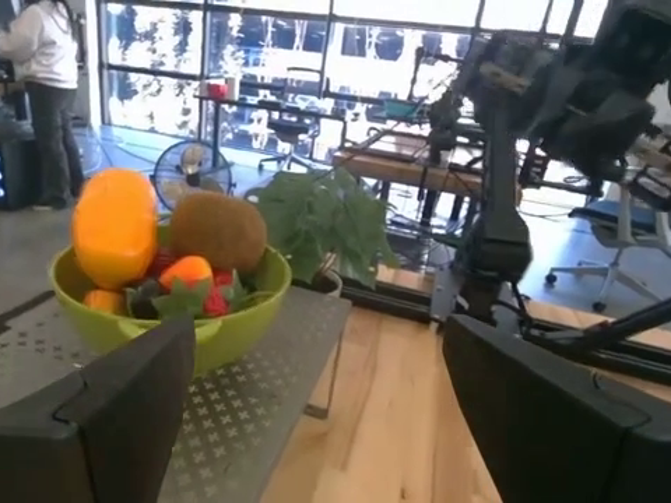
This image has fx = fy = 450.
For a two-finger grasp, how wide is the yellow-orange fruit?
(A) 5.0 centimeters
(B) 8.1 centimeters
A
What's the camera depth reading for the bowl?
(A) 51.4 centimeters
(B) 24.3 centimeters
B
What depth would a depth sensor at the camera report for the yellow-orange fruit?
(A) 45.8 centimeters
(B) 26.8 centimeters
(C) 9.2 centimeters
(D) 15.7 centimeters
B
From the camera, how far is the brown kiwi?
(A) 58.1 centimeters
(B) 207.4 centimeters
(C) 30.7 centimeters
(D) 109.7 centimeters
C
